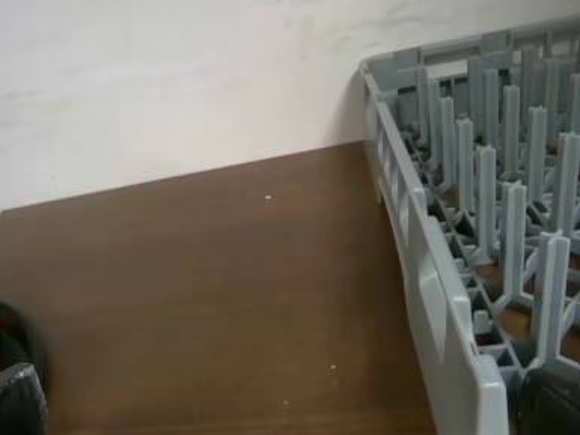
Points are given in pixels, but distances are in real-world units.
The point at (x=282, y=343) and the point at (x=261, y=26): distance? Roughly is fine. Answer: Approximately 36 cm.
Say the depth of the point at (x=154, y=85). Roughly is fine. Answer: Approximately 58 cm.
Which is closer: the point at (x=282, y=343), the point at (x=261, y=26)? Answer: The point at (x=282, y=343).
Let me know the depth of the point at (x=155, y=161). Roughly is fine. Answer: Approximately 62 cm.
